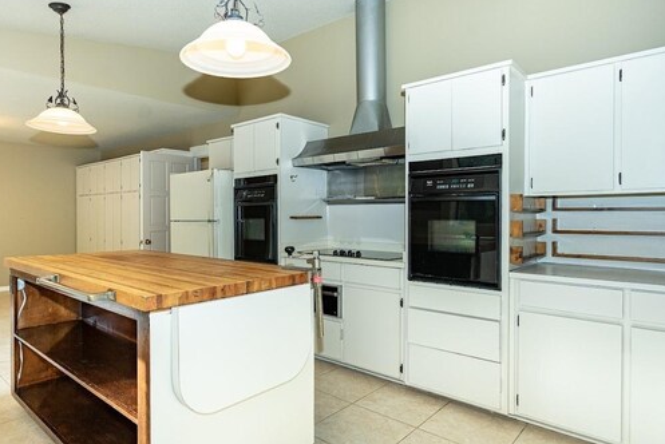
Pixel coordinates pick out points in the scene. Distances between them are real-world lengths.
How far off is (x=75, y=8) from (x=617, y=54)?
172 inches

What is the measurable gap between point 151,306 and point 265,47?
1.33 metres

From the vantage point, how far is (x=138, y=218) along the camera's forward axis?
6.43 metres

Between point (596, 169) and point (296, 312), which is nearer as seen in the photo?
point (296, 312)

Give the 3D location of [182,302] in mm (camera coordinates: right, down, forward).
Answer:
(-563, 306, 1579)

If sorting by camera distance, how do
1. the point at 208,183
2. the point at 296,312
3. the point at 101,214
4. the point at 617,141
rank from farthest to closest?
the point at 101,214 → the point at 208,183 → the point at 617,141 → the point at 296,312

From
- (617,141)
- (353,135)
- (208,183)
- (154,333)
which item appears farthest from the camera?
(208,183)

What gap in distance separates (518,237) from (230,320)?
1.94 meters

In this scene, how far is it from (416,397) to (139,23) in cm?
429

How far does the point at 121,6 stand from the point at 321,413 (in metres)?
3.87

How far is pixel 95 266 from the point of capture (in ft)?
7.51

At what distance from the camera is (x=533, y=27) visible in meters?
3.24

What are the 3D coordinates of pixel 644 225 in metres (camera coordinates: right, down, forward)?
(2.00, 0.03, 2.74)

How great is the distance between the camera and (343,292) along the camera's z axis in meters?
3.55

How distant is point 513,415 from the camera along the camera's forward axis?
2.64 metres

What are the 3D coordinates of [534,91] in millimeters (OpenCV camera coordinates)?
(1348, -866, 2877)

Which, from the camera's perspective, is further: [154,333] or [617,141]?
[617,141]

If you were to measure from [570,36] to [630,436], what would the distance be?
2.60 meters

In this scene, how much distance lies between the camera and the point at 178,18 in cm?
420

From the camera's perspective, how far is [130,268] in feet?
7.38

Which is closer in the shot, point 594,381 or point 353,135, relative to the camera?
point 594,381

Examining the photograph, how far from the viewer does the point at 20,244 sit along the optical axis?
7.52 metres

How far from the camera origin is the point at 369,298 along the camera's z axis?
3379mm
